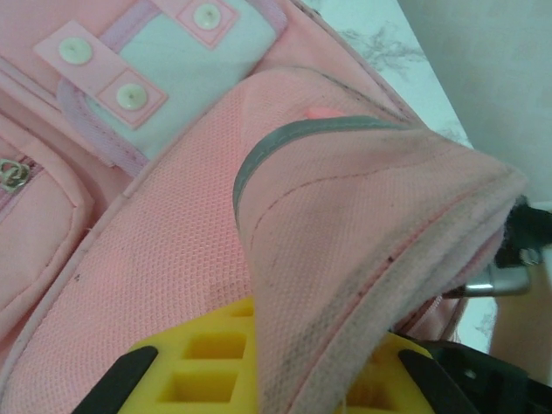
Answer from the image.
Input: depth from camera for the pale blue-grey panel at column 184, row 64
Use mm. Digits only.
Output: 166
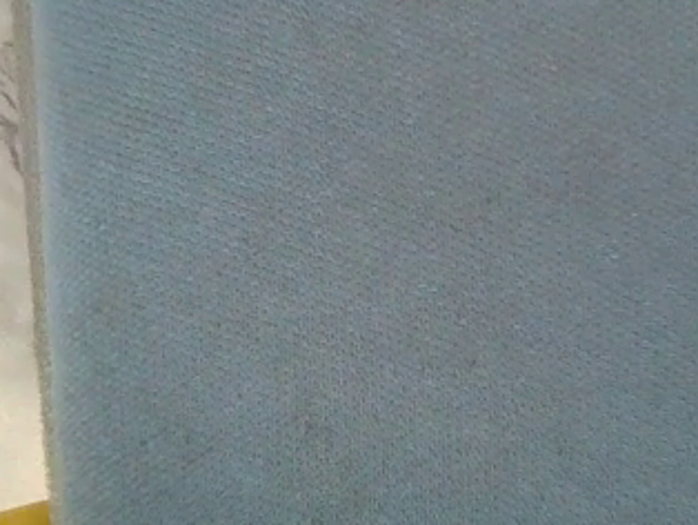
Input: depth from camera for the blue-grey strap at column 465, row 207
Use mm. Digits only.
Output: 69
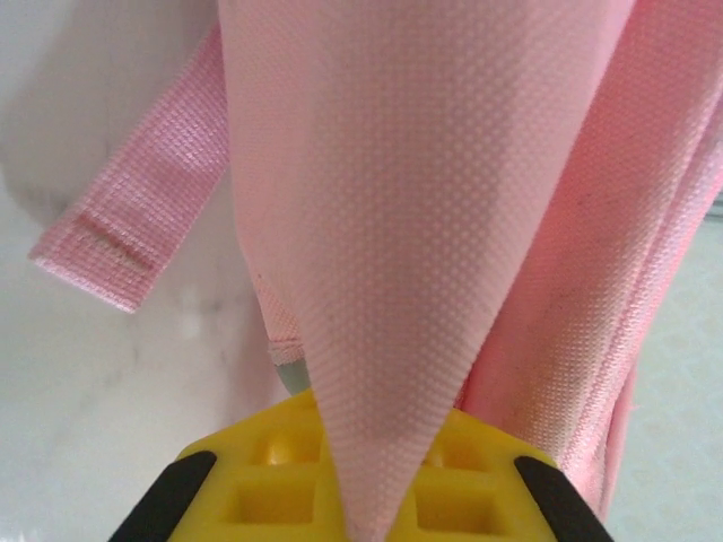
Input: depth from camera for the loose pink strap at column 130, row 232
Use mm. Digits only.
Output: 90
